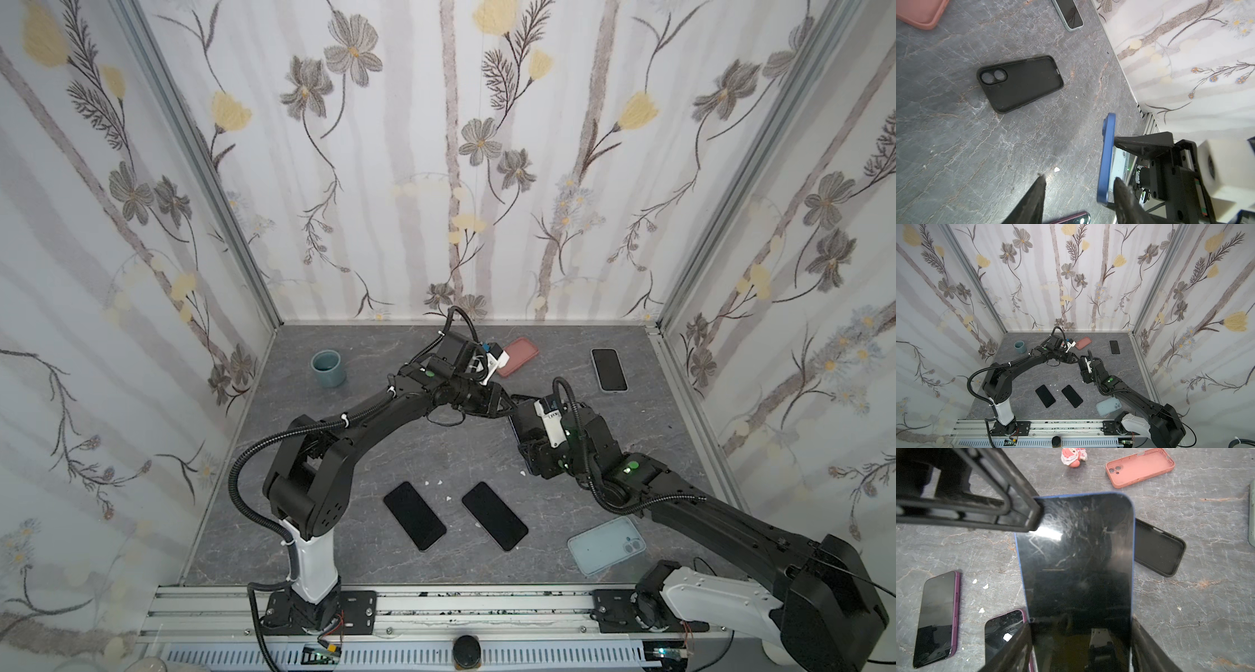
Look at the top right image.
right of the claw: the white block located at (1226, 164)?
yes
